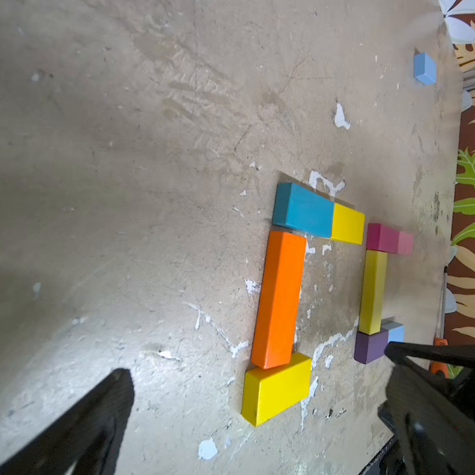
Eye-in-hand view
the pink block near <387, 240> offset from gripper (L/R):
14.7 cm right
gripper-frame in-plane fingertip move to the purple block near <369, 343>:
11.7 cm right; 15.0 cm down
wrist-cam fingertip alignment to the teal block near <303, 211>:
2.9 cm right; 1.1 cm up
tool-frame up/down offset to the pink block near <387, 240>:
6.3 cm down
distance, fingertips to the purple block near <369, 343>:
24.3 cm
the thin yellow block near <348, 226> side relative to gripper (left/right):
right
